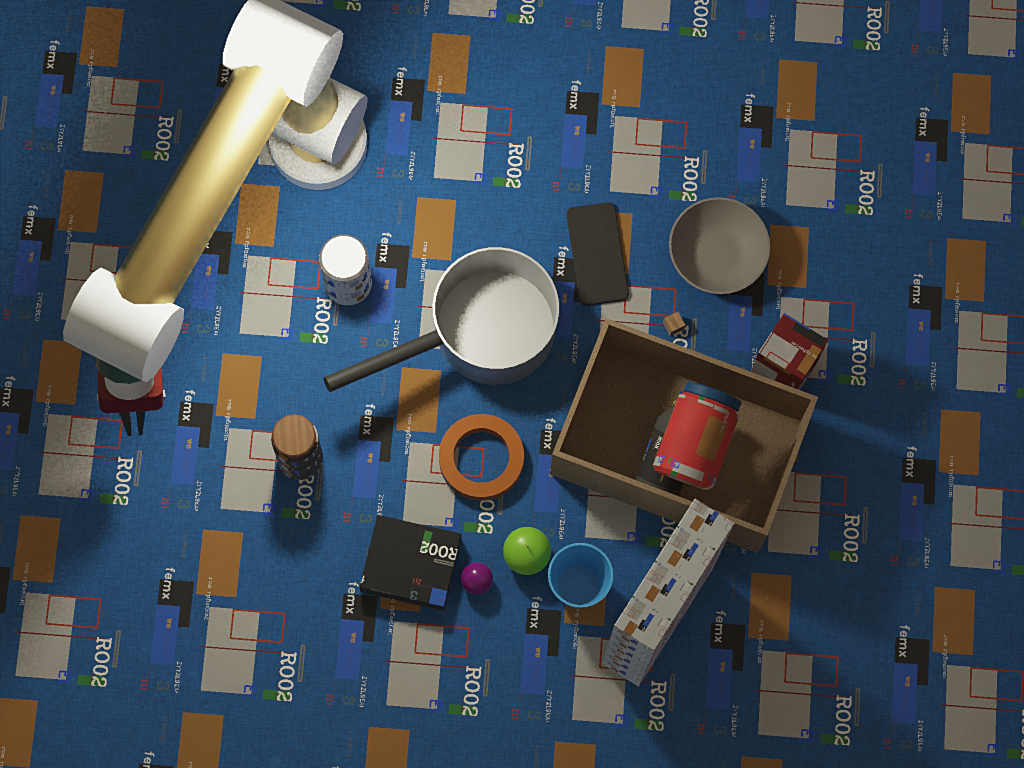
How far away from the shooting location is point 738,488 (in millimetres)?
3453

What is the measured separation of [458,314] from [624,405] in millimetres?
261

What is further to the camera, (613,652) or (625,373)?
(625,373)

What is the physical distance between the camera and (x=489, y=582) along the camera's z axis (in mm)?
3386

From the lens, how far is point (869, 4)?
3638 mm

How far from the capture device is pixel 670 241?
349.9cm

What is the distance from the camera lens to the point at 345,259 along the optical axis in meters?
3.40

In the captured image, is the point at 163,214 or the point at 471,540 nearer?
the point at 163,214

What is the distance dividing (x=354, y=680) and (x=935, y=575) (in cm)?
79.3

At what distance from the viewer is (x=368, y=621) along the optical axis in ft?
11.17

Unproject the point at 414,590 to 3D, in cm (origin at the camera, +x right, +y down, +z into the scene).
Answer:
(-12.9, 27.4, 338.0)

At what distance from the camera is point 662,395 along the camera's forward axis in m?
3.48

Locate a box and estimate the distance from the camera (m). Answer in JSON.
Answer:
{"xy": [410, 562], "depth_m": 3.390}

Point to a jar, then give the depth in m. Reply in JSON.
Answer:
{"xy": [697, 436], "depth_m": 3.297}

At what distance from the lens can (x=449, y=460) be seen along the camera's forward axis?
3.44 meters

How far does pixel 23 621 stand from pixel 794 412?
3.520 ft

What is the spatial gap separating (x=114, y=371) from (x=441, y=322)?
518 mm

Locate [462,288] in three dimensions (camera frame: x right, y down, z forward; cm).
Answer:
(-6.8, -13.2, 351.9)
